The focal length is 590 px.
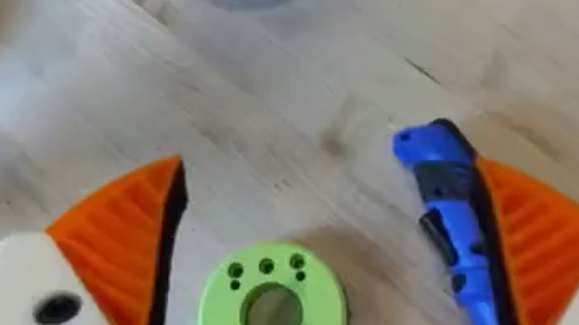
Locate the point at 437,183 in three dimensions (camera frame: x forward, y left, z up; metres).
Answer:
(0.358, -0.090, -0.013)

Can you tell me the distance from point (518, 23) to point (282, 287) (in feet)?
0.84

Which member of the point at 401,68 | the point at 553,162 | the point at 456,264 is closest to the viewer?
the point at 456,264

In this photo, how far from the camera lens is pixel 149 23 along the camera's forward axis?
0.46 m

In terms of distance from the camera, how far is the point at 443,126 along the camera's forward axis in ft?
1.21

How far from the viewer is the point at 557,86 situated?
0.41 metres

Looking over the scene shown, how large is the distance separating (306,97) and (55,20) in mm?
213

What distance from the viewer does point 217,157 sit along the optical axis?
0.42 meters

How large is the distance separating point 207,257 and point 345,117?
13.5 cm

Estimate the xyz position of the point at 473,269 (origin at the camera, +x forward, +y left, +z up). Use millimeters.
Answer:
(332, -104, -60)

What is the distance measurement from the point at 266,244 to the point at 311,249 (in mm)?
36

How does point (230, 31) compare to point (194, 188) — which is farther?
point (230, 31)

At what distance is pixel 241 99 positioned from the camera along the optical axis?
430 mm

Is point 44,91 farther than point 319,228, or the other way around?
point 44,91

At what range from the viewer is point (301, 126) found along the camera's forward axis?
0.42 meters

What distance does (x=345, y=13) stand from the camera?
1.462ft

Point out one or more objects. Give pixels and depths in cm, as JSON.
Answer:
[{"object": "lime disc", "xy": [274, 316], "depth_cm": 37.0}, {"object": "blue screwdriver", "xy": [464, 243], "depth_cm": 33.8}]

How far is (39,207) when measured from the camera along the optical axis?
420 millimetres
